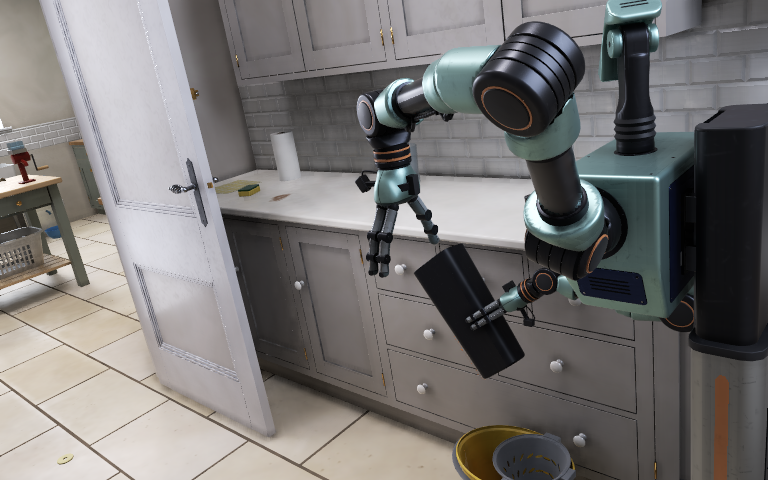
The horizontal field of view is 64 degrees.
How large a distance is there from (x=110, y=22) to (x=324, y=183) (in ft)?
3.528

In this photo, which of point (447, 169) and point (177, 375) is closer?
point (447, 169)

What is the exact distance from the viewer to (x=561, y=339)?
1779mm

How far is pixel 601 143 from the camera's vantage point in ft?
6.905

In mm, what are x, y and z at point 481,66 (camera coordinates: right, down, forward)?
(109, -194, 685)

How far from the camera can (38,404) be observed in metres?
3.158

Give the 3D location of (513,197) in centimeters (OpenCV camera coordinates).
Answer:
(45.2, -14.8, 213.3)

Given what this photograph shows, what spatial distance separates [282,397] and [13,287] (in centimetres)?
352.3

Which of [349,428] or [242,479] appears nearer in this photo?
[242,479]

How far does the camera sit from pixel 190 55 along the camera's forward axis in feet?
10.162

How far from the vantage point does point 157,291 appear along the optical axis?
111.12 inches

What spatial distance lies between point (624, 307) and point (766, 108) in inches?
14.76

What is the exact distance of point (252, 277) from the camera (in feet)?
9.162

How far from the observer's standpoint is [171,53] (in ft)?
6.795

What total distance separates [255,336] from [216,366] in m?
0.301

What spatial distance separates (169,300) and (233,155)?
945 mm

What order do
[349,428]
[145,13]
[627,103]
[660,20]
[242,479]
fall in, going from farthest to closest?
[349,428] → [242,479] → [145,13] → [660,20] → [627,103]

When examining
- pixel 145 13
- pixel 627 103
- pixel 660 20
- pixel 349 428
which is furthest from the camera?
pixel 349 428

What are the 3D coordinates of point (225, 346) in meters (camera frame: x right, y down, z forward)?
(-0.664, 0.446, 2.564)

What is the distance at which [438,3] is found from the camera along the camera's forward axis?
1988mm

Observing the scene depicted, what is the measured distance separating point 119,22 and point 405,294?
1441 mm

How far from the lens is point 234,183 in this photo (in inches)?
124.40

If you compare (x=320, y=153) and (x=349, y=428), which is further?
(x=320, y=153)
